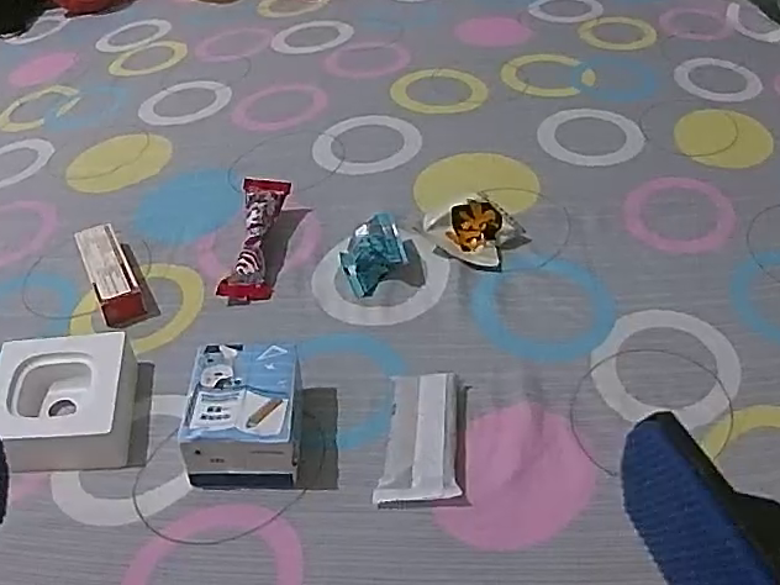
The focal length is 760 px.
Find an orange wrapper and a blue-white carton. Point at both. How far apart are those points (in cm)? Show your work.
Orange wrapper: at (477, 226), depth ≈ 57.6 cm
Blue-white carton: at (242, 414), depth ≈ 41.3 cm
Difference across the image ≈ 19.3 cm
Depth difference = 57.6 - 41.3 = 16.3 cm
Distance = √(difference across the image² + depth difference²) = √(19.3² + 16.3²) = 25.3 cm
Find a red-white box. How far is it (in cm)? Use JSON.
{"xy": [112, 273], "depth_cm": 56.7}
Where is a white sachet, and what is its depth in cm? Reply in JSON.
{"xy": [421, 438], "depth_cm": 42.7}
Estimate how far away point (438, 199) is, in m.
0.639
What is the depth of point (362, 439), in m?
0.444
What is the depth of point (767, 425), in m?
0.403
